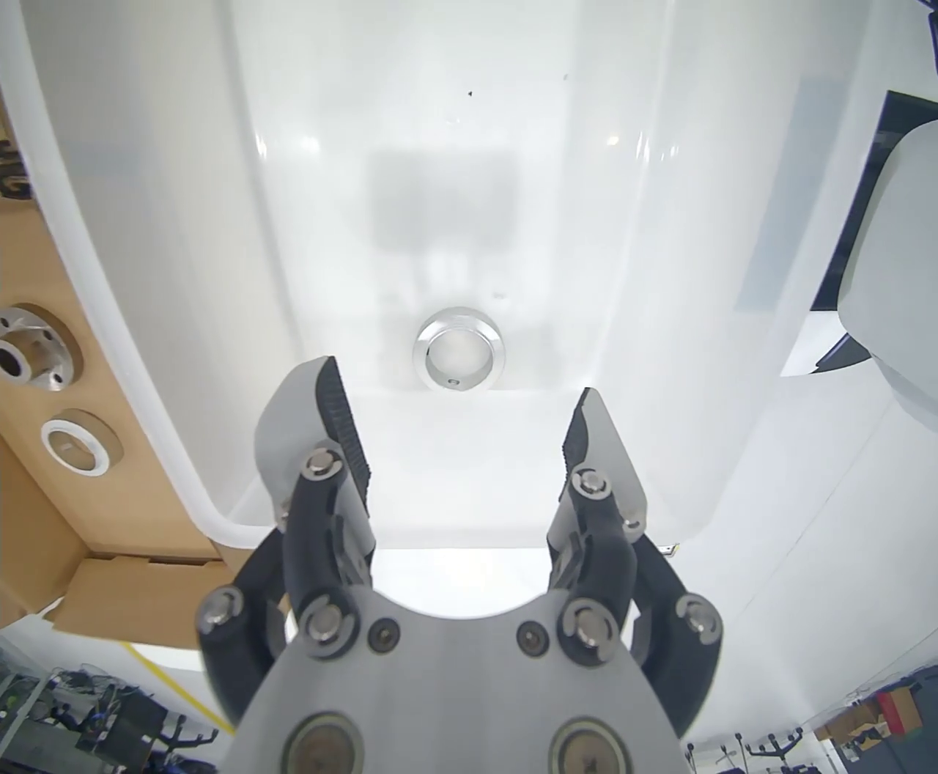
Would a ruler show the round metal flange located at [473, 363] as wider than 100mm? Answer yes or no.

no

